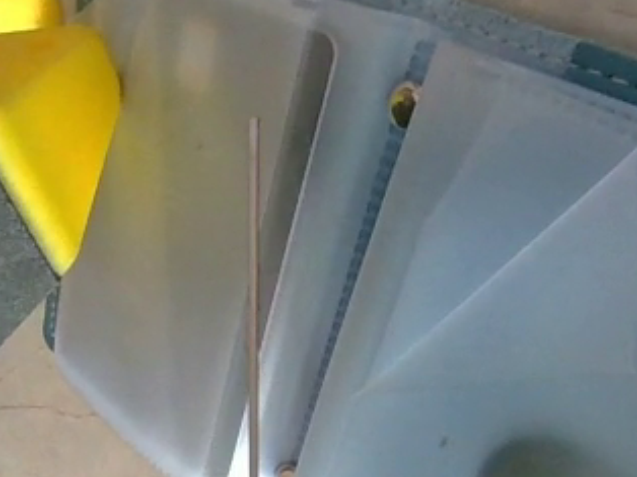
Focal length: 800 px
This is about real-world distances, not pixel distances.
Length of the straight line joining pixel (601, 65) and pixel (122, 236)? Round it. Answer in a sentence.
The straight-line distance between pixel (601, 65) and pixel (122, 236) is 0.09 m.
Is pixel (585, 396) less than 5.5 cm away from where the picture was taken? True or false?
False
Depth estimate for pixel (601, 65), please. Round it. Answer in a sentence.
Seen from the camera, pixel (601, 65) lies at a depth of 0.11 m.
